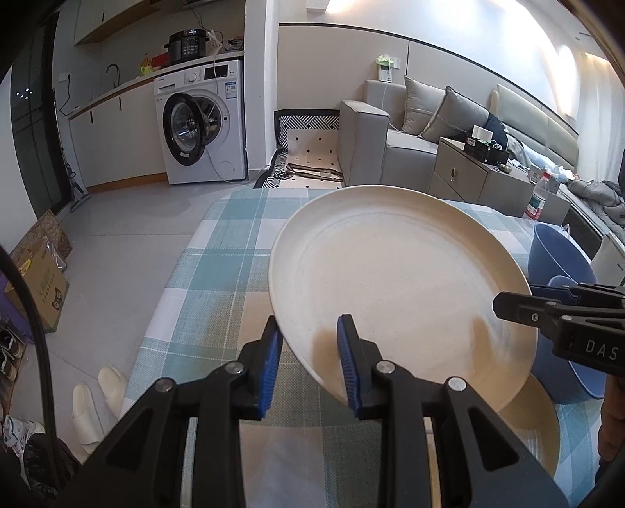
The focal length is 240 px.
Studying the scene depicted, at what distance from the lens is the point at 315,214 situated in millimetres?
184

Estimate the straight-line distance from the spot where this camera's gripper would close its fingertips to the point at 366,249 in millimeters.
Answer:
79

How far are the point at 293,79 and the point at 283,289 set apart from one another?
77.80 inches

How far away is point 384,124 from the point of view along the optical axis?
1070 mm

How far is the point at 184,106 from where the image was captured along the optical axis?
1.062 metres

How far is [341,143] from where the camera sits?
1580 millimetres

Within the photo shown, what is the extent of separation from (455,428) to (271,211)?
1.255ft

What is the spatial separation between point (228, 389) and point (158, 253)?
3.805 ft

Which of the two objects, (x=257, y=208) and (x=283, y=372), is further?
(x=257, y=208)

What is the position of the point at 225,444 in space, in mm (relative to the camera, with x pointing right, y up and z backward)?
(-21, -46, -43)

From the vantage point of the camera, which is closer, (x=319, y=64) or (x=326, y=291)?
(x=326, y=291)

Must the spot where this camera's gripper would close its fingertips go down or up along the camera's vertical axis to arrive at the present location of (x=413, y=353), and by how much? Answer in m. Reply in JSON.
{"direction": "down", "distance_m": 0.022}

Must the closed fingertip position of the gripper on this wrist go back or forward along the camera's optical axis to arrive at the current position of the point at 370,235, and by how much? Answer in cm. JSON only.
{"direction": "forward", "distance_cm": 5.9}

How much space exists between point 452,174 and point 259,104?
1.150 metres

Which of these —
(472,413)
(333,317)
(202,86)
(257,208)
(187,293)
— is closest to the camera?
(472,413)

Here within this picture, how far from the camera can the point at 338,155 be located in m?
1.749

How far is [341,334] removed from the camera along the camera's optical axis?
4.25 inches

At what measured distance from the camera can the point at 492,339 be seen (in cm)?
12.7

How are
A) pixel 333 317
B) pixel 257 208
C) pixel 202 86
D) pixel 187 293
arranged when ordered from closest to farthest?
pixel 333 317
pixel 187 293
pixel 257 208
pixel 202 86

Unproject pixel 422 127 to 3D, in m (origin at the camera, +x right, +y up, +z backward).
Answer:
(0.811, 0.959, -1.412)

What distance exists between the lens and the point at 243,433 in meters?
0.149

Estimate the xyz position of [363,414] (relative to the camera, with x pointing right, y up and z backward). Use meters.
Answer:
(0.017, -0.049, -0.063)

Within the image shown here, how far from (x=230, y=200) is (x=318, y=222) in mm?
293

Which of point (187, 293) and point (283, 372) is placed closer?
point (283, 372)

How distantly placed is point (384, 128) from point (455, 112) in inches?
23.42

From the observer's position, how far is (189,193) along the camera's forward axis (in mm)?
1428

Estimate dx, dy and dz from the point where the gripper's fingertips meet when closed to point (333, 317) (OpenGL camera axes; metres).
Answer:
(0.014, 0.000, -0.011)
